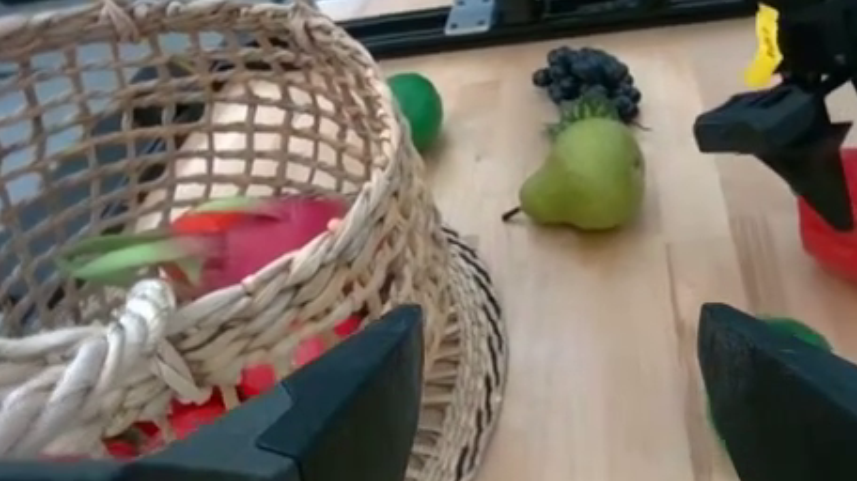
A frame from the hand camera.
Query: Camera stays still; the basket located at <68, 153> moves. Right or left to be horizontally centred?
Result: right
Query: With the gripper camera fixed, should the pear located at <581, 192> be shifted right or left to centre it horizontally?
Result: left
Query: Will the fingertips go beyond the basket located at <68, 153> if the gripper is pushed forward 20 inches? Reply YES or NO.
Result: YES
